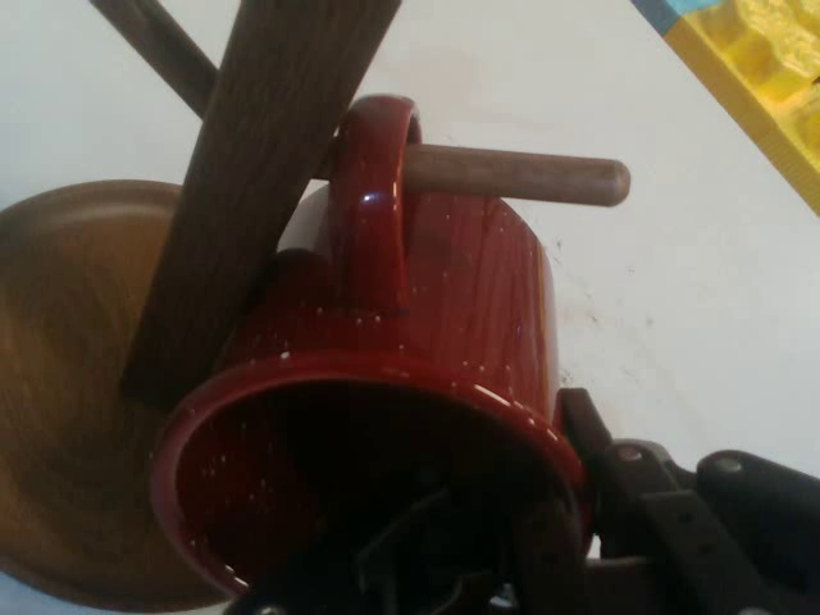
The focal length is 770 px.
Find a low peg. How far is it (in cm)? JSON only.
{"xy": [514, 174], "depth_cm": 16.1}
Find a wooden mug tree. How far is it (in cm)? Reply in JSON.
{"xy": [256, 180], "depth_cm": 15.8}
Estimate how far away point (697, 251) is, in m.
0.46
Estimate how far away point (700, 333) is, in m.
0.42
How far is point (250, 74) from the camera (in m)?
0.14
